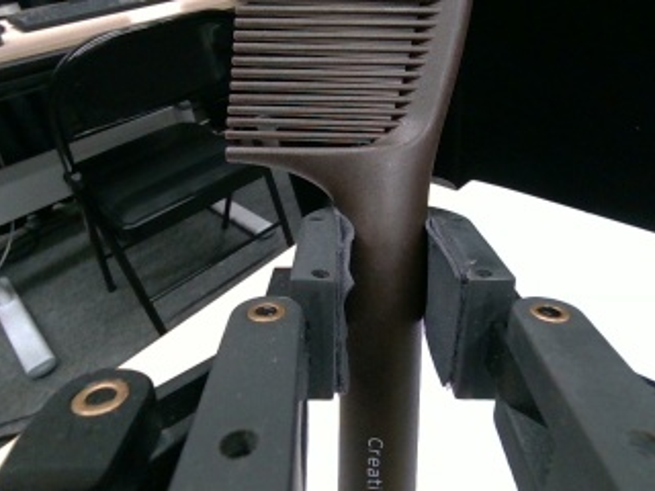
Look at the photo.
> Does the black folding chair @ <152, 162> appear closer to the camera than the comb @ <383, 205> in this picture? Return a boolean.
false
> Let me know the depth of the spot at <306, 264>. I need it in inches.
3.2 in
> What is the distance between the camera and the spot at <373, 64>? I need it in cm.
9.7 cm
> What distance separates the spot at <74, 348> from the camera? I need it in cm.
127.6 cm
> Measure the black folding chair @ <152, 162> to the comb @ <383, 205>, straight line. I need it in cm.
114.0 cm
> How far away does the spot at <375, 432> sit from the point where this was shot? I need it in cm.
10.4 cm
